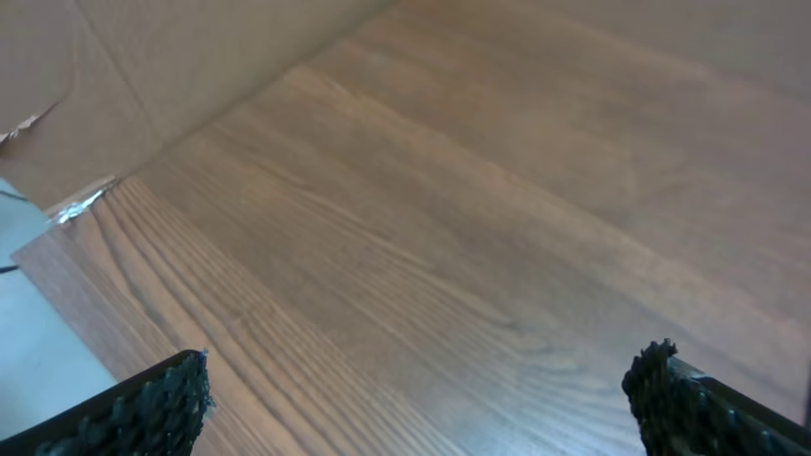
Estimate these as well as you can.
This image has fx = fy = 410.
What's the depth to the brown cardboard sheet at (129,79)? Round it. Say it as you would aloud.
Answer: Seventeen inches.
